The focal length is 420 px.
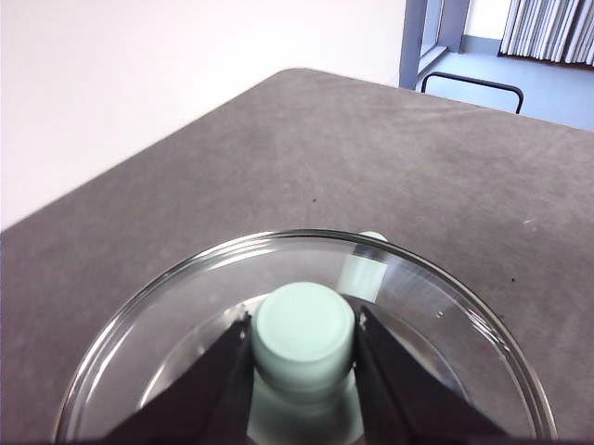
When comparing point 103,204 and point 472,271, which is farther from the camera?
point 103,204

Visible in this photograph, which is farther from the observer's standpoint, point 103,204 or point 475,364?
point 103,204

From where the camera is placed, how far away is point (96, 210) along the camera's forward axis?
53.3cm

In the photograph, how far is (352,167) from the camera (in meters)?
0.596

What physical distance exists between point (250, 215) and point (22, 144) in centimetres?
27.6

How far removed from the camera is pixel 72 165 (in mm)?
558

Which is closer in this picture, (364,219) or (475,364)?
(475,364)

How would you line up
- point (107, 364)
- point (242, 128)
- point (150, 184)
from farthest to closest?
1. point (242, 128)
2. point (150, 184)
3. point (107, 364)

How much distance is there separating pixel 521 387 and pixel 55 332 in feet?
1.309

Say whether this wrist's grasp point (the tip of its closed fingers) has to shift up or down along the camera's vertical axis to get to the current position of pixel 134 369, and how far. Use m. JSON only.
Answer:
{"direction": "down", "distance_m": 0.026}

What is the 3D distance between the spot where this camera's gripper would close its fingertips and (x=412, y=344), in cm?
7.2

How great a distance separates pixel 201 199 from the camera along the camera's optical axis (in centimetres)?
54.5

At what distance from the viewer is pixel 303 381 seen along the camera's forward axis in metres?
0.107

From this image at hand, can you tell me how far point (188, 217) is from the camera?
520mm

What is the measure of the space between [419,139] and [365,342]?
0.595 metres

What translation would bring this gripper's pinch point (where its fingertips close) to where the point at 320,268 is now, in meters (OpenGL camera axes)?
(0.006, 0.009, -0.066)

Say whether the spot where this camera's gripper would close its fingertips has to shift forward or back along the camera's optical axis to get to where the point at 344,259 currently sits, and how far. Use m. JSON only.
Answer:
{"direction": "forward", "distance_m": 0.066}

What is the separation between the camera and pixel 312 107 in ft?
2.420

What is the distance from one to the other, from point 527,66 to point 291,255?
3.228 meters

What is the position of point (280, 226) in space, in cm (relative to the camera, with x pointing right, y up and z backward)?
(-2.8, -0.4, -50.4)

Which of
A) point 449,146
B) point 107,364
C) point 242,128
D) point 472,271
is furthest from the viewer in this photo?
point 242,128

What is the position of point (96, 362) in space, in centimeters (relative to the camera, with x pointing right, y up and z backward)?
(-7.4, -5.0, -15.2)

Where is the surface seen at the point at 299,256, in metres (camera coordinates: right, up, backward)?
(-0.002, -0.015, -0.191)

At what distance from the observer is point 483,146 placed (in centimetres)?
62.8

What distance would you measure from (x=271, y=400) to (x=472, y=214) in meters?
0.455

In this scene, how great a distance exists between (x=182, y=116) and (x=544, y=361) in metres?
0.595

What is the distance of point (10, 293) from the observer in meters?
0.433
